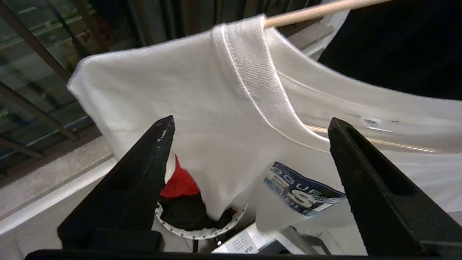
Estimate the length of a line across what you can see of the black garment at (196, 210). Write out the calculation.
True size ≈ 12.6 cm
Opposite edges: (195, 194), (198, 230)
Apparent size = √((198 − 195)² + (230 − 194)²) = 36 px
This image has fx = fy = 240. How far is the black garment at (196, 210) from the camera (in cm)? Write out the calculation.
Depth = focal length × true size / apparent size = 240 × 12.6 / 36 = 84.0 cm
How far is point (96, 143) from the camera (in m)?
1.01
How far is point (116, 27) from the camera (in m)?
0.70
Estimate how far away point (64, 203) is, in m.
1.09
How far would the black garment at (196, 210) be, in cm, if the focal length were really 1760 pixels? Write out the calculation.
Depth = focal length × true size / apparent size = 1760 × 12.6 / 36 = 616.0 cm
